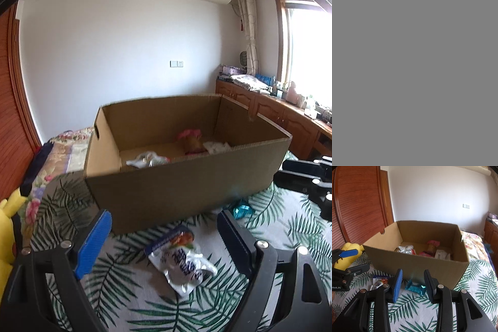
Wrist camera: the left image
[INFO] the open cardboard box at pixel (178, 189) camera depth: 17 centimetres
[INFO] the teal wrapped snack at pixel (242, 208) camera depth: 22 centimetres
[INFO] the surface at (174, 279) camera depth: 15 centimetres
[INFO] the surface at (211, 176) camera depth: 18 centimetres
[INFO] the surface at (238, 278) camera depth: 15 centimetres
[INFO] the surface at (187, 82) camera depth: 184 centimetres
